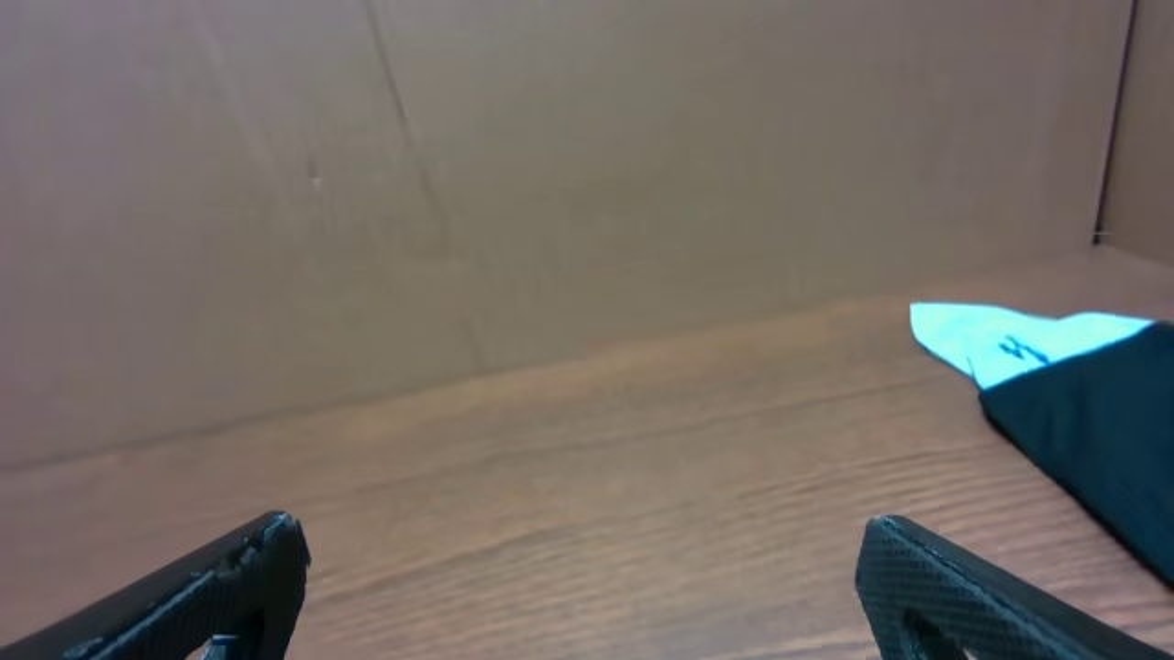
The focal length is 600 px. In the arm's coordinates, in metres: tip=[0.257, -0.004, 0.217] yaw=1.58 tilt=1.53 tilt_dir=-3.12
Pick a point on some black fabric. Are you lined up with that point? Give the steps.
Black fabric: pixel (1083, 411)
Going straight down, the gripper lands: below the picture
Offset right in the picture: about 0.284 m
Offset up in the picture: about 0.251 m
Picture right, in the arm's axes = (cos(yaw), sin(yaw)) = (cos(1.58), sin(1.58)) = (-0.009, 1.000)
Picture up, in the arm's axes = (-sin(yaw), cos(yaw)) = (-1.000, -0.009)
Move = offset right * picture right + offset up * picture up = 0.284 * (-0.009, 1.000) + 0.251 * (-1.000, -0.009) = (-0.254, 0.282) m
Target = tip + move = (0.257, -0.004) + (-0.254, 0.282) = (0.003, 0.278) m
Distance to move = sqrt((-0.254)^2 + 0.282^2) = 0.380 m
Lined up (within 0.02 m)? 0.380 >= 0.02, so no
